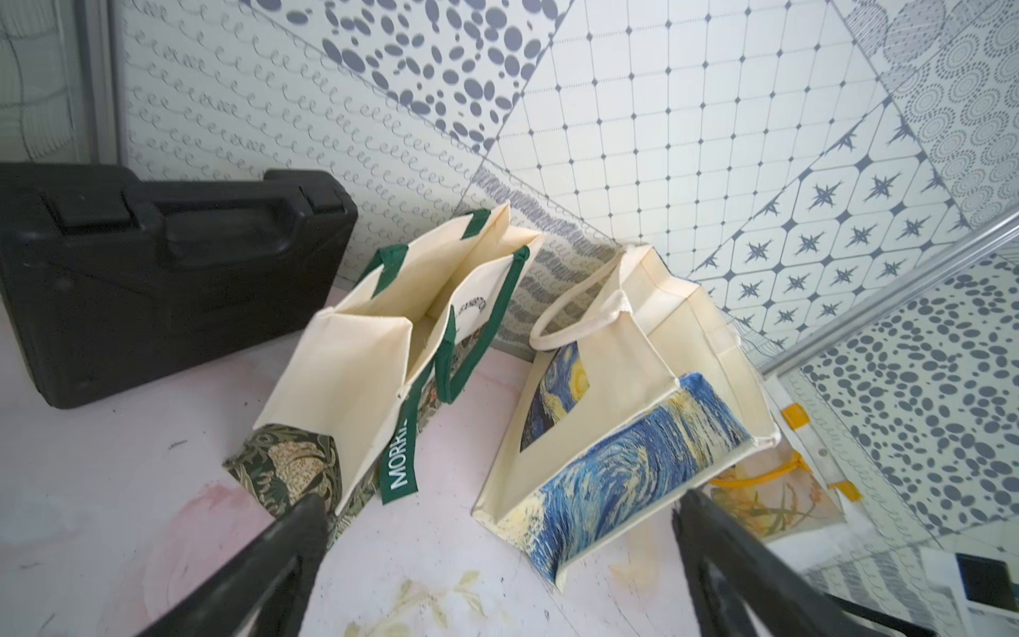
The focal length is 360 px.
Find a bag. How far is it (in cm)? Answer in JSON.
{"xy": [642, 410], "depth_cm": 31.3}
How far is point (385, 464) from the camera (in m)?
0.38
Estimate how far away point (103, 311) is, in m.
0.25
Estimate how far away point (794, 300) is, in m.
0.70
